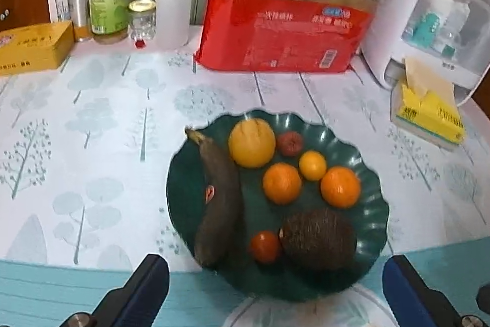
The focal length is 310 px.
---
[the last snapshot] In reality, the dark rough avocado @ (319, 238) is 67 mm wide.
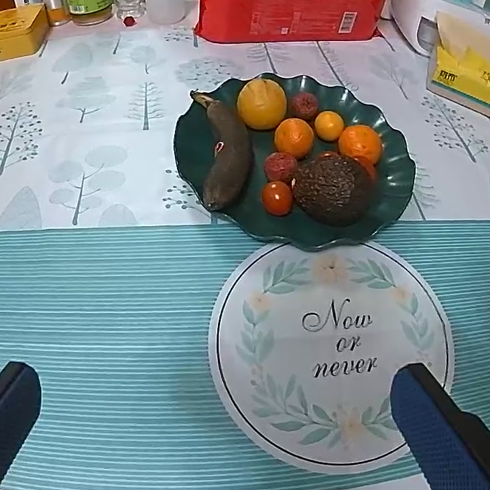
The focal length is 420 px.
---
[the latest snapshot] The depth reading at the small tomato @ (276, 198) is 359 mm.
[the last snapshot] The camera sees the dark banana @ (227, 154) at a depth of 372 mm.
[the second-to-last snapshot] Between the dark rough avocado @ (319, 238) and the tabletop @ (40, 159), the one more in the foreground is the dark rough avocado.
